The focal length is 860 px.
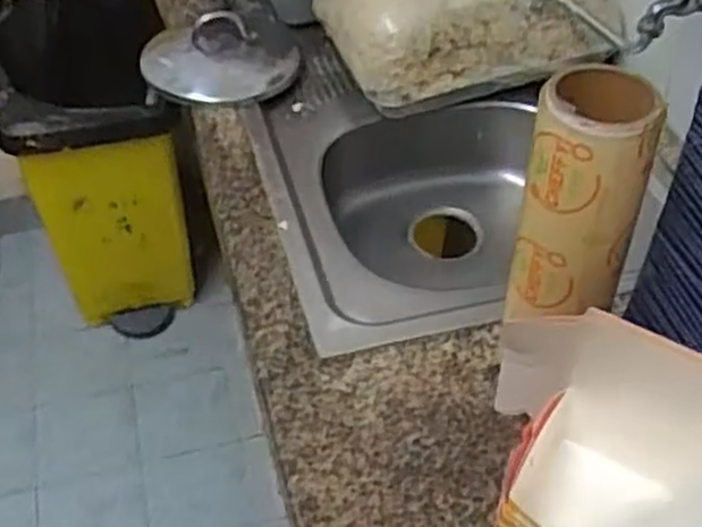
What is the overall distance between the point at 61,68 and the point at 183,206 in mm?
356

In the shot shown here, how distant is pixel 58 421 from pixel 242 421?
38.6 centimetres

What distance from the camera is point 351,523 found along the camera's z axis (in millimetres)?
736

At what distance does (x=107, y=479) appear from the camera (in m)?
1.729

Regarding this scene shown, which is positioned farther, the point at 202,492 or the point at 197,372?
the point at 197,372

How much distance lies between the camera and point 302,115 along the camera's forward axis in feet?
3.837

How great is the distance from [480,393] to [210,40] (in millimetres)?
688

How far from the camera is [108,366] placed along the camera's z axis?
6.386 ft

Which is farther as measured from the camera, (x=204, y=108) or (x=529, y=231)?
(x=204, y=108)

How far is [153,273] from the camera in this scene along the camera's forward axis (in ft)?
6.121

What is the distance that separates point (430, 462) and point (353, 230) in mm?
507

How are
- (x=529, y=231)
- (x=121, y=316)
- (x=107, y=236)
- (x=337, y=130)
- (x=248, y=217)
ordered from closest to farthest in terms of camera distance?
(x=529, y=231) < (x=248, y=217) < (x=337, y=130) < (x=107, y=236) < (x=121, y=316)

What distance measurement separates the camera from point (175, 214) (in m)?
1.801

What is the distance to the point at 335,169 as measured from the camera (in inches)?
47.09

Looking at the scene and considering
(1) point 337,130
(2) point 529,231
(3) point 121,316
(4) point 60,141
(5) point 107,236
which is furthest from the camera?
(3) point 121,316

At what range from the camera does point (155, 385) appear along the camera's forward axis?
1.899m

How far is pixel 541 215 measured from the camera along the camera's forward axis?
2.237 feet

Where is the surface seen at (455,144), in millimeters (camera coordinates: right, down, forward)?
(146, -165, 1198)

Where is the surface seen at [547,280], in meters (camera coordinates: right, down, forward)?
(0.163, 0.014, 0.708)

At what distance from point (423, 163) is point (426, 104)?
0.092m

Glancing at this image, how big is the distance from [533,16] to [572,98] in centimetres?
48.9

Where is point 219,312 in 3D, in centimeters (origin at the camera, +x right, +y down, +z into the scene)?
(-30.0, 11.3, 201.4)
